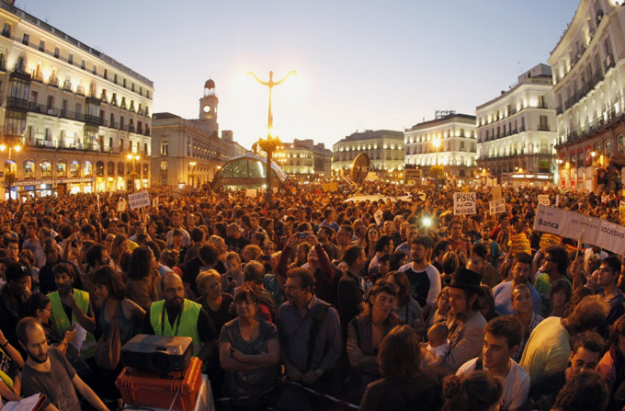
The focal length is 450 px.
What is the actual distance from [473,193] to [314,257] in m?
6.66

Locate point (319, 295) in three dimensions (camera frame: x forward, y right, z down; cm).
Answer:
(536, 8, 106)

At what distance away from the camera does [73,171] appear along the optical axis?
4662cm

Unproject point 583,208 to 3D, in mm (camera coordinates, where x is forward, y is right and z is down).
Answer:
(15875, 9453, 96)

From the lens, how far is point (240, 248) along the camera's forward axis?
845 centimetres

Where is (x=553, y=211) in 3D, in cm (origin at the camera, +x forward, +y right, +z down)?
(725, 385, 10)

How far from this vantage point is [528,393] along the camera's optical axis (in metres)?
3.29

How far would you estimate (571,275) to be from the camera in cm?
635

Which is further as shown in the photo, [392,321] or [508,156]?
[508,156]

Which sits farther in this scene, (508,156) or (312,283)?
(508,156)

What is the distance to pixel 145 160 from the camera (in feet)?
205

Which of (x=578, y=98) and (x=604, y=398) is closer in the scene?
(x=604, y=398)

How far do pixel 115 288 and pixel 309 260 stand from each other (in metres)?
2.30

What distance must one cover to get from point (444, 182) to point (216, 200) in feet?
96.5

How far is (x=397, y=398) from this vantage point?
9.21ft

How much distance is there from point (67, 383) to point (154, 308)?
0.96 m

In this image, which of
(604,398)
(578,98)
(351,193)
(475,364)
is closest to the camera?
(604,398)

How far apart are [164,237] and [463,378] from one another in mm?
8606

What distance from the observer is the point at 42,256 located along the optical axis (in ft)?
26.0

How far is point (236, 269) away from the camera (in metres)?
5.98

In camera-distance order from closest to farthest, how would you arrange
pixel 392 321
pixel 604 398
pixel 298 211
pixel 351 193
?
pixel 604 398
pixel 392 321
pixel 298 211
pixel 351 193

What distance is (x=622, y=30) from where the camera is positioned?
92.6 ft

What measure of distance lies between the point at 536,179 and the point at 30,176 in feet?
145
